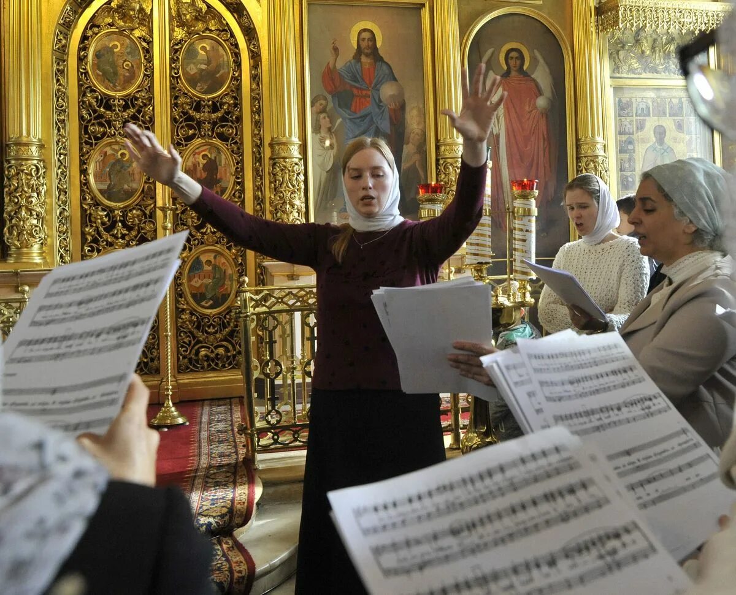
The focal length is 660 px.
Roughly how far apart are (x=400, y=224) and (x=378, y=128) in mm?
4776

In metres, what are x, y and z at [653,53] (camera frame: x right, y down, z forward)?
(3.24, -2.78, 7.49)

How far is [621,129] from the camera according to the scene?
24.3ft

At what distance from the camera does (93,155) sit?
619 centimetres

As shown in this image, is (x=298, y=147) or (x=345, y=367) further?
(x=298, y=147)

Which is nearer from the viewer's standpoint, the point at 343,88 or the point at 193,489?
the point at 193,489

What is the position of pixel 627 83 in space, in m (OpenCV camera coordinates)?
(2.90, -2.40, 7.39)

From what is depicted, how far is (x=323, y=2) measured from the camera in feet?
21.5

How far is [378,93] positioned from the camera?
671cm

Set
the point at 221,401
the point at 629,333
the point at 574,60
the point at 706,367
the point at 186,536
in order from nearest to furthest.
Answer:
the point at 186,536 < the point at 706,367 < the point at 629,333 < the point at 221,401 < the point at 574,60

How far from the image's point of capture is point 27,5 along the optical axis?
5.85 m

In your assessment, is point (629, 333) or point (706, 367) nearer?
point (706, 367)

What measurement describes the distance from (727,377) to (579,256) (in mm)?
1843

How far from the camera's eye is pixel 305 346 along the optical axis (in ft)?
13.1

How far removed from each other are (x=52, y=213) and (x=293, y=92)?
2.51m

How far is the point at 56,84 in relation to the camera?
6.07 meters

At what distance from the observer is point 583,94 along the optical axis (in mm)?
7125

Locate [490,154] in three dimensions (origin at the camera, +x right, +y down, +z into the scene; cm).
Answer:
(129, -150, 694)

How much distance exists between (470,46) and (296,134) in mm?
2149

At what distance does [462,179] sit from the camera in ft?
6.33

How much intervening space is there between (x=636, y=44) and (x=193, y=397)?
20.2 feet

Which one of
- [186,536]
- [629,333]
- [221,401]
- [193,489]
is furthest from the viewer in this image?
[221,401]

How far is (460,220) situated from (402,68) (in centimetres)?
524
